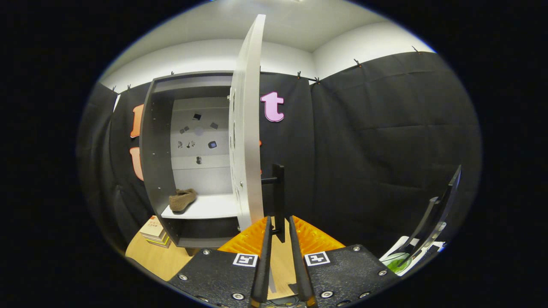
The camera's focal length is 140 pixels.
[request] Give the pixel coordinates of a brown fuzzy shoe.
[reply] x=182, y=199
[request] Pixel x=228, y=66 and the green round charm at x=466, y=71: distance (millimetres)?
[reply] Not found
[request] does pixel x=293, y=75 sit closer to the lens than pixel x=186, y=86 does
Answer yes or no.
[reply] No
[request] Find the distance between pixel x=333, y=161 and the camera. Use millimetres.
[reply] 945
